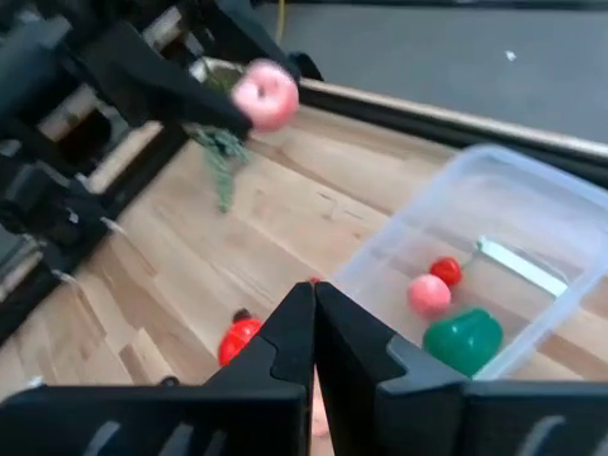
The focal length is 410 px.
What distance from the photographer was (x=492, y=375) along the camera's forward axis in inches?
9.02

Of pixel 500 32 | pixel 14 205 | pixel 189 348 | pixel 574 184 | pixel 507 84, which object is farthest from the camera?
pixel 500 32

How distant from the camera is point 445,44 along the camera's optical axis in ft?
6.001

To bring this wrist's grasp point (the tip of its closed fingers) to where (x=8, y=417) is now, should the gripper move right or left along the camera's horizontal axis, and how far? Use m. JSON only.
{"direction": "left", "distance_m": 0.029}

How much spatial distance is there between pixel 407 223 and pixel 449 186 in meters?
0.042

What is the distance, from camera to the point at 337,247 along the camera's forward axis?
16.82 inches

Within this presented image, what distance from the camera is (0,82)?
174 mm

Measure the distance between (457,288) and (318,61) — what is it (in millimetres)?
2094

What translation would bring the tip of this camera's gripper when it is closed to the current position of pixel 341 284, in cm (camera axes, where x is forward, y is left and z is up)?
(19.7, -2.4, -2.3)

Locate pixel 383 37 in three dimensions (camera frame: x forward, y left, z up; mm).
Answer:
(2065, -391, 949)

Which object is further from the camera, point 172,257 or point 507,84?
point 507,84

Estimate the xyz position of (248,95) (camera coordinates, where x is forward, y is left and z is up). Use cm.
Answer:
(19.2, 2.6, 6.2)

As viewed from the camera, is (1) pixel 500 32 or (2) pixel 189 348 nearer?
(2) pixel 189 348

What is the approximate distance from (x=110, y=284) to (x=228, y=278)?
210 mm

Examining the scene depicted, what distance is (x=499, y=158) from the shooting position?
0.299 metres

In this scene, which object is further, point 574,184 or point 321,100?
point 321,100

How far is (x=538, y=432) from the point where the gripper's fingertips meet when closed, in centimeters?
7.4

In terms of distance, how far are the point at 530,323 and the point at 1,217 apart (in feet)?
2.028

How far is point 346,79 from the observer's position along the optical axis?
201.7 cm

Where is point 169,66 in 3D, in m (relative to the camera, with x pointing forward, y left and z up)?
(0.191, 0.064, 0.077)

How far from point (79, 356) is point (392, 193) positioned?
0.441m

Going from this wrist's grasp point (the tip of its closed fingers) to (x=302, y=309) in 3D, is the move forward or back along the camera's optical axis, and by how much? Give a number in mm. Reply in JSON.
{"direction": "back", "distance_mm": 23}

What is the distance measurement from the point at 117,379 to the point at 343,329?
1.551 feet

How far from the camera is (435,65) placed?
1789 mm

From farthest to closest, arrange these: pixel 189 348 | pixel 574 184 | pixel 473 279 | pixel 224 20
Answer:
pixel 189 348 → pixel 473 279 → pixel 574 184 → pixel 224 20

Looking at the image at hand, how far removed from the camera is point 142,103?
0.694 ft

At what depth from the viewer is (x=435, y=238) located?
384mm
